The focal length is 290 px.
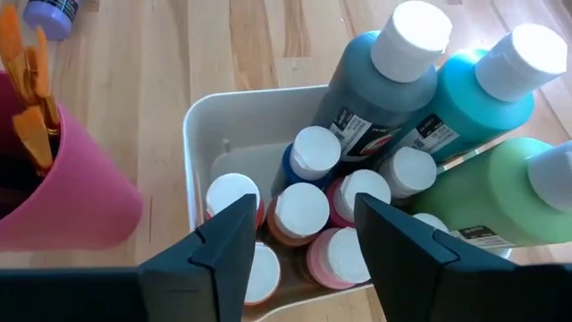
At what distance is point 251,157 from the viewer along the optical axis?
0.26 meters

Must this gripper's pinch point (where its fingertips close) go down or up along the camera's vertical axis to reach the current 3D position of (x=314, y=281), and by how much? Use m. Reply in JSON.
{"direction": "down", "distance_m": 0.057}

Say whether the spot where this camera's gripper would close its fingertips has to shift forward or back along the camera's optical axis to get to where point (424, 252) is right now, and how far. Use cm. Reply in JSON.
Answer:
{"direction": "back", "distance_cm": 4.3}

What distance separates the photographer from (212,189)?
0.15 m

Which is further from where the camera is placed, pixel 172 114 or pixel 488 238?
pixel 172 114

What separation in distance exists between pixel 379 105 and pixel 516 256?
23.9cm

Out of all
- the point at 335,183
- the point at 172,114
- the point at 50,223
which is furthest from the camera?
the point at 172,114

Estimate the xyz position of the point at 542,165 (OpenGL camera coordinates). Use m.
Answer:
(0.105, -0.003, -0.118)

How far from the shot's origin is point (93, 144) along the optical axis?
0.16 meters

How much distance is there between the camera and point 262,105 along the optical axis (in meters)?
0.21

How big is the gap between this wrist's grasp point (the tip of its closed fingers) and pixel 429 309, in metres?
0.05

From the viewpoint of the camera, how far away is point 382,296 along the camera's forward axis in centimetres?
8.7

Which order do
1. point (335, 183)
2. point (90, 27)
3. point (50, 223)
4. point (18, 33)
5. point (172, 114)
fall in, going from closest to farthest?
point (18, 33) → point (50, 223) → point (335, 183) → point (172, 114) → point (90, 27)

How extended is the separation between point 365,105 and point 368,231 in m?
0.07

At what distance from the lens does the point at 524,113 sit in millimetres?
141

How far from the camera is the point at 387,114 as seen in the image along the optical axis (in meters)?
0.14

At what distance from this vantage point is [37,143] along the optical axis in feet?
0.34

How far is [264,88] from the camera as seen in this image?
29.3cm

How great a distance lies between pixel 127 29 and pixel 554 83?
49.3 cm

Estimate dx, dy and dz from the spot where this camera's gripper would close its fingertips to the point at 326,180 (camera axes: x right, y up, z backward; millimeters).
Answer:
(14, 6, -65)

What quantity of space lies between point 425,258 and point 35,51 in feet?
0.46

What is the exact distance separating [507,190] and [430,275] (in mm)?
92

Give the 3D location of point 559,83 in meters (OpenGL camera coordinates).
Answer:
(0.333, 0.091, -0.351)

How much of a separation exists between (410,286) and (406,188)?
0.10 metres

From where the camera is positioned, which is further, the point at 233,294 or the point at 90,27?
the point at 90,27

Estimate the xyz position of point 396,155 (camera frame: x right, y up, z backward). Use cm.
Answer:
(6.4, 0.2, -16.8)

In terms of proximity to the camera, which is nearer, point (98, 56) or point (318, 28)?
point (98, 56)
